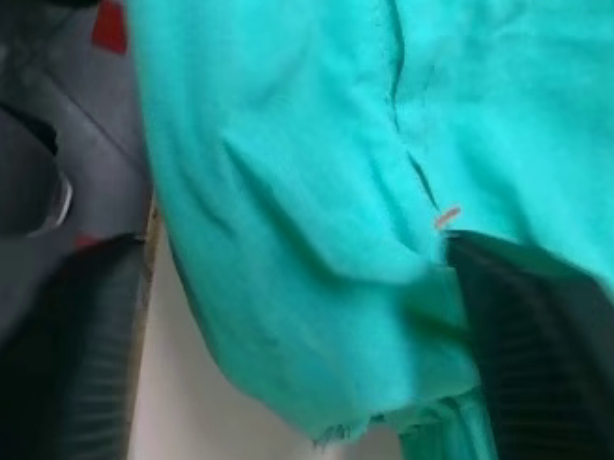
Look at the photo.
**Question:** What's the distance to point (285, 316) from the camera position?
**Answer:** The depth is 3.8 inches.

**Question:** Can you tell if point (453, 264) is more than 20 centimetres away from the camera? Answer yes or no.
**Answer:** No.

